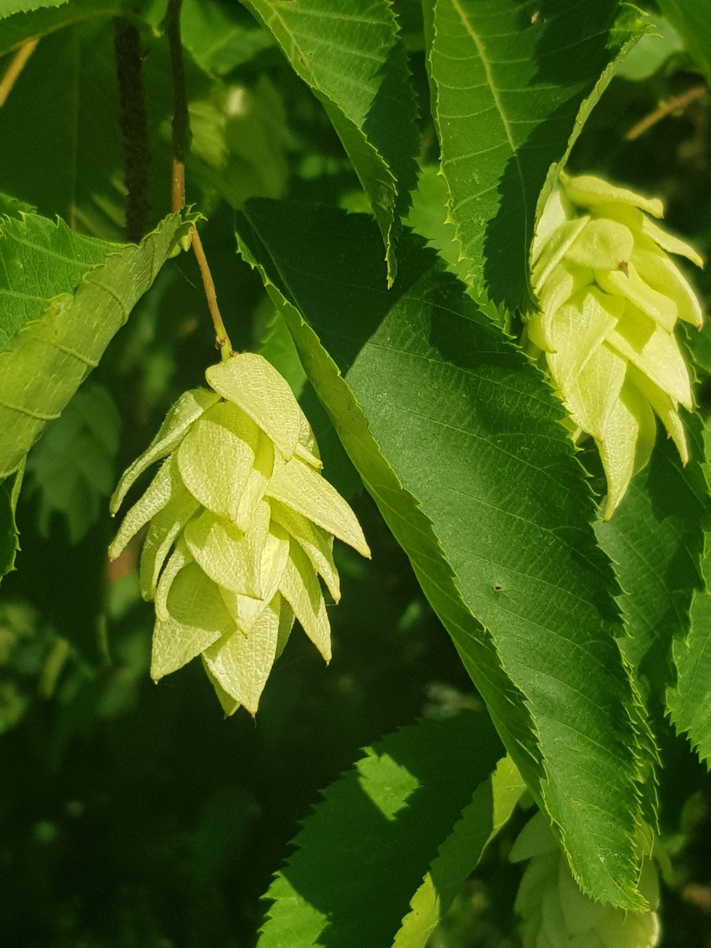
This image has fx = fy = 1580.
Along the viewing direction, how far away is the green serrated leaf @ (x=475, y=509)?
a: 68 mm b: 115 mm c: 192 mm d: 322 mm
c

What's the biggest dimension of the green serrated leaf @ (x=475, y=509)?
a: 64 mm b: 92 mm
b

